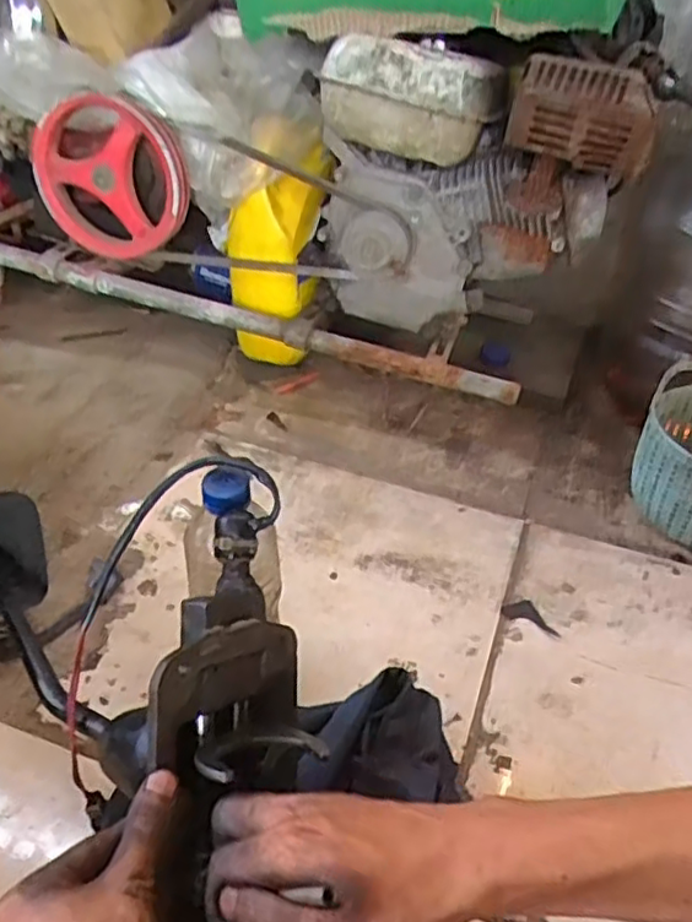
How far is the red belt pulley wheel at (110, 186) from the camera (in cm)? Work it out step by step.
Opposite edges: (110, 95), (110, 260)
Real size ~ 19.4 cm
Size in the image = 260 - 95 = 165 px
Focal length ~ 740 px
Distance from the camera = focal length * real size / size in the image = 740 * 19.4 / 165 = 87.0 cm
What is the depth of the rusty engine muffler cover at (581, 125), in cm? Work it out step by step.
Opposite edges: (513, 98), (656, 131)
Real size ~ 14.5 cm
Size in the image = sqrt((656 - 513)**2 + (131 - 98)**2) = 147 px
Distance from the camera = focal length * real size / size in the image = 740 * 14.5 / 147 = 73.0 cm
